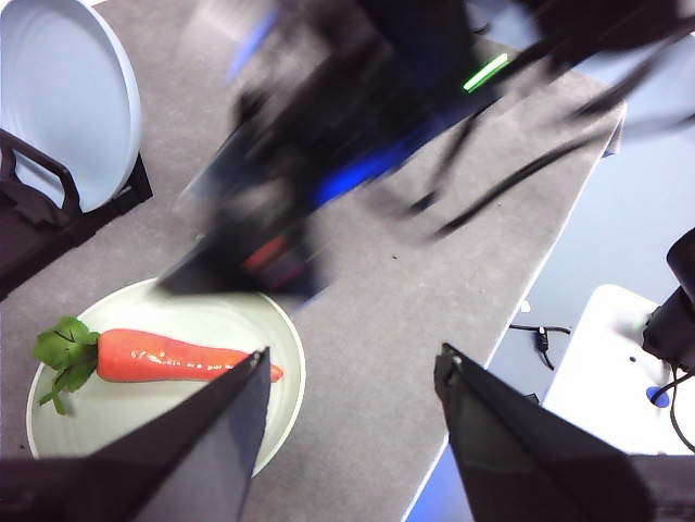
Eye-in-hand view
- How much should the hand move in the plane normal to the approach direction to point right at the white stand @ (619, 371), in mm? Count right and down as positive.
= 228, 169
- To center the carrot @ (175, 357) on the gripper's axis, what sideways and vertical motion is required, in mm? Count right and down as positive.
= -144, 138
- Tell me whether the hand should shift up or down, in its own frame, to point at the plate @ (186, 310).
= down
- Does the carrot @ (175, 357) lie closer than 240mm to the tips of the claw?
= Nope.
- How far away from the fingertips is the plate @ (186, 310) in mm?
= 344
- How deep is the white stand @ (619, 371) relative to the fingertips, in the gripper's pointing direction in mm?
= 265
